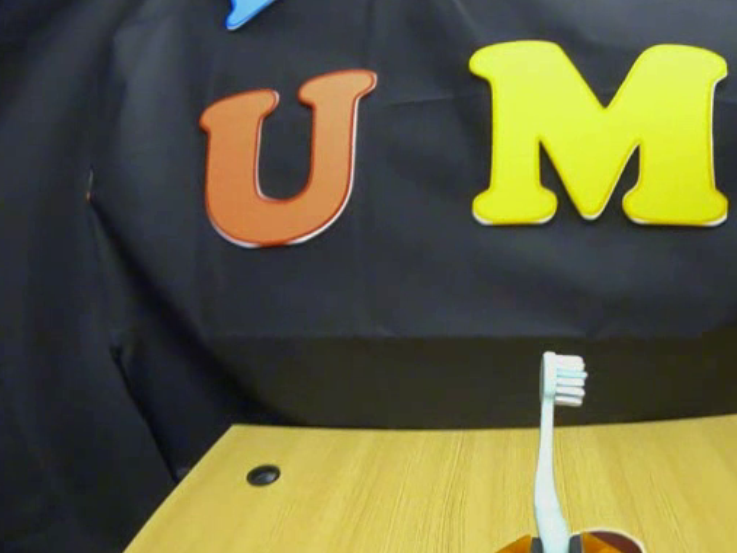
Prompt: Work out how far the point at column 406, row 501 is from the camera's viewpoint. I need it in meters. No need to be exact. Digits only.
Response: 0.45

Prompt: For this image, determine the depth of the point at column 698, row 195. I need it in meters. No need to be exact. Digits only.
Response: 0.46

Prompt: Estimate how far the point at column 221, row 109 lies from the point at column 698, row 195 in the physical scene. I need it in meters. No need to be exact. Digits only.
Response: 0.71

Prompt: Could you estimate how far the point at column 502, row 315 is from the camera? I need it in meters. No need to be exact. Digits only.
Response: 0.55

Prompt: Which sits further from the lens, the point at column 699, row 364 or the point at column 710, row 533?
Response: point at column 699, row 364

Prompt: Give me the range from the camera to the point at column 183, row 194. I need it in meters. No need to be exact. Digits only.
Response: 0.69

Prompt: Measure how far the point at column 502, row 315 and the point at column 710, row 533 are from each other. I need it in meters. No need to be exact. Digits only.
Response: 0.38

